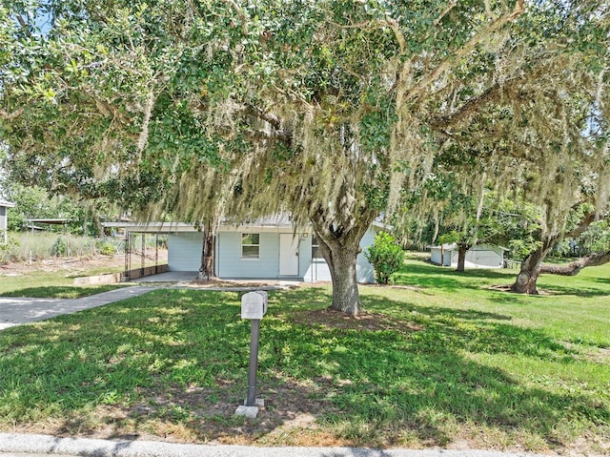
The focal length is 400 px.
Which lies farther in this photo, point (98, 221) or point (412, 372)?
point (98, 221)

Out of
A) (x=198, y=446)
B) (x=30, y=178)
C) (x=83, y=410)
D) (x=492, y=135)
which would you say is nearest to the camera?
(x=198, y=446)

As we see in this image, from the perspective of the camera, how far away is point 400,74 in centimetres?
418

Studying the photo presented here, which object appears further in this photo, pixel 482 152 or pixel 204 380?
pixel 482 152

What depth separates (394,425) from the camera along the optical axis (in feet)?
10.2

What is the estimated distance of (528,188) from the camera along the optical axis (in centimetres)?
728

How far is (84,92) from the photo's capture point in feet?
12.2

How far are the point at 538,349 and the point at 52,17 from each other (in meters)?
7.44

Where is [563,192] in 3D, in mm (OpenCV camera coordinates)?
(3516, -492, 5480)

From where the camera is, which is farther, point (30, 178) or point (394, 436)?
point (30, 178)

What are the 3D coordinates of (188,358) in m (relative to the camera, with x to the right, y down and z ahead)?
(-1.38, 1.54, 4.78)

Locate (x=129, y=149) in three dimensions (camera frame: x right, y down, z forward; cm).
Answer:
(-229, -103, 525)

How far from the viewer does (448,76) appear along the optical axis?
189 inches

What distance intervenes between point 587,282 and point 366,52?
2063 centimetres

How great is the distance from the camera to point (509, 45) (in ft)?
15.8

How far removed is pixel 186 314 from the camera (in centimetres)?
770

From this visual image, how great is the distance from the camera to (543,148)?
5777mm

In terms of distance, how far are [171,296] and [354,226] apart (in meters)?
5.32

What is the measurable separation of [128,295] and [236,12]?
8.55 metres

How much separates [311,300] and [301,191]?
165 inches

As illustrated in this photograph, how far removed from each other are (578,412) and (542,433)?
67 cm

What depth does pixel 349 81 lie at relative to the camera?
209 inches

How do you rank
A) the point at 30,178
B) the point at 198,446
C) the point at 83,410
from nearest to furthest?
1. the point at 198,446
2. the point at 83,410
3. the point at 30,178
